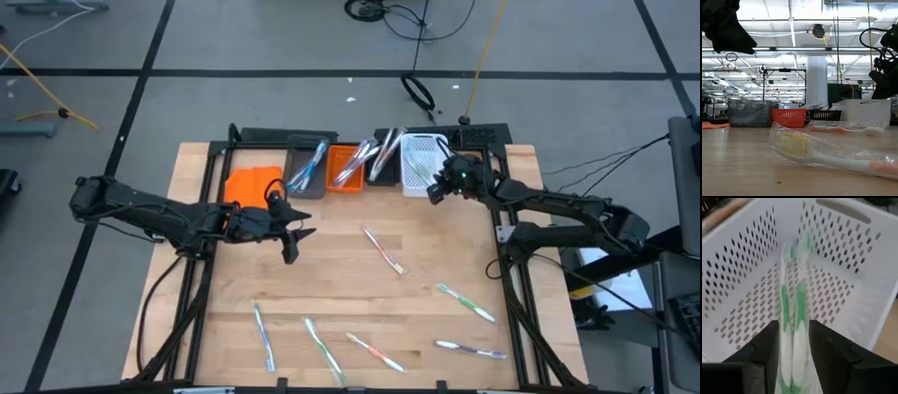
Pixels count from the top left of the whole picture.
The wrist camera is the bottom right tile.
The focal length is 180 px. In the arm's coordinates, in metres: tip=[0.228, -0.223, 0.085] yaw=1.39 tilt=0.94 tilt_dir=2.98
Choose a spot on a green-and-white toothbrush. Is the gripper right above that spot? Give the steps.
Green-and-white toothbrush: pixel (801, 308)
Spot straight below the gripper: (789, 359)
Offset right in the image ≈ 0.016 m
Offset up in the image ≈ 0.060 m
Image right, in the arm's axes = (cos(yaw), sin(yaw)) = (cos(1.39), sin(1.39)) = (0.180, 0.984)
Image up, in the arm's axes = (-sin(yaw), cos(yaw)) = (-0.984, 0.180)
Move = offset right × image right + offset up × image up = 0.016 × (0.180, 0.984) + 0.060 × (-0.984, 0.180) = (-0.056, 0.027) m
New position = tip + move = (0.228, -0.223) + (-0.056, 0.027) = (0.172, -0.196) m
Distance to move = √((-0.056)² + 0.027²) = 0.062 m
Lined up (within 0.02 m)? 0.062 ≥ 0.02, so no
